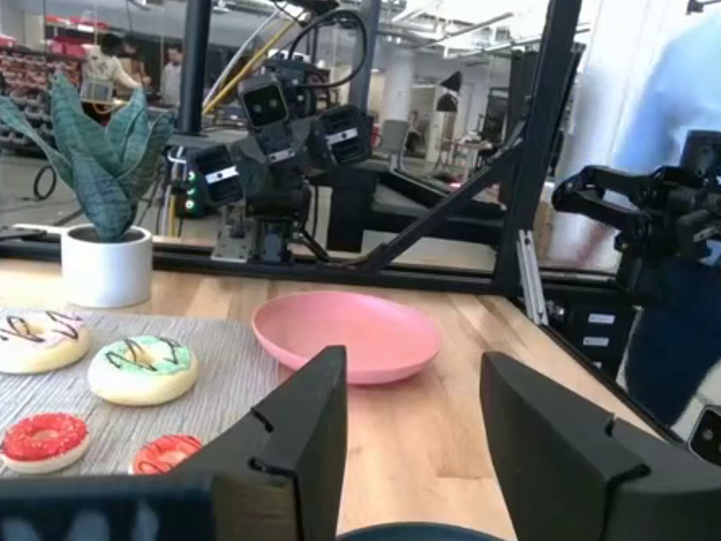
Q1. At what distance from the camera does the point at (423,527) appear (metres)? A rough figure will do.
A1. 0.30 m.

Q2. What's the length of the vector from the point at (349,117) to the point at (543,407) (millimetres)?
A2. 532 mm.

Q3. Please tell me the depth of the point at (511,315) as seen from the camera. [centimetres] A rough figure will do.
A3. 70 cm.

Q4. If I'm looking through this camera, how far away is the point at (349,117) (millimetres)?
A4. 575 mm.

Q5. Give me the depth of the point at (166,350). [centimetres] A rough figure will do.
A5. 42 cm.

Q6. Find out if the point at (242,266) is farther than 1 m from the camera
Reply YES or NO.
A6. NO.

